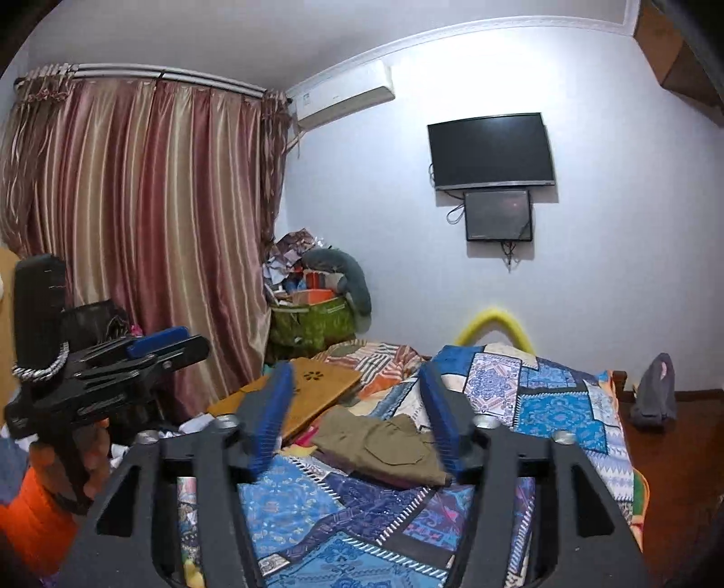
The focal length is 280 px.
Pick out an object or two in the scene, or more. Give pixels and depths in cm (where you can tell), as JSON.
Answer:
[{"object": "green bag", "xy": [312, 324], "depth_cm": 175.4}, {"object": "pants", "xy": [385, 446], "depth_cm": 50.8}, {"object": "striped curtain", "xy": [150, 235], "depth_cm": 133.8}, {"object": "orange sleeve", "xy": [39, 520]}]

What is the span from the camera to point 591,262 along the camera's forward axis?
44.34 inches

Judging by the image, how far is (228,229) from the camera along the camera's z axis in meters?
1.785

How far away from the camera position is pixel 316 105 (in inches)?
70.67

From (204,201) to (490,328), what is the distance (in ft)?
6.651

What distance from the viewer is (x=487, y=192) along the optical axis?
134.5 cm

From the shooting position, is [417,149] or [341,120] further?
[341,120]

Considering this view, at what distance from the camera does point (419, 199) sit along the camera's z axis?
65.33 inches

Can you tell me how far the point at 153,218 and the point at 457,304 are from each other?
1.972 meters

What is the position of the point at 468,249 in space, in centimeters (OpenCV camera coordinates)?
(68.1, -30.2, 155.3)

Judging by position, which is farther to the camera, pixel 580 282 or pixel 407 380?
pixel 580 282

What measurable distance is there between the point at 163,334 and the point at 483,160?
163.8cm

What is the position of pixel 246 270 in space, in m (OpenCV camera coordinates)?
(-0.759, -0.212, 1.871)

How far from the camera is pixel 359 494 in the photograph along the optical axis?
0.423 metres

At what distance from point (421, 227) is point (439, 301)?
486mm

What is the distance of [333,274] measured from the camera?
192.2 centimetres

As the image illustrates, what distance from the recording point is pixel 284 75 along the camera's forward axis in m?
1.751

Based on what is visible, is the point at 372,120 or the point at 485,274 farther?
the point at 372,120
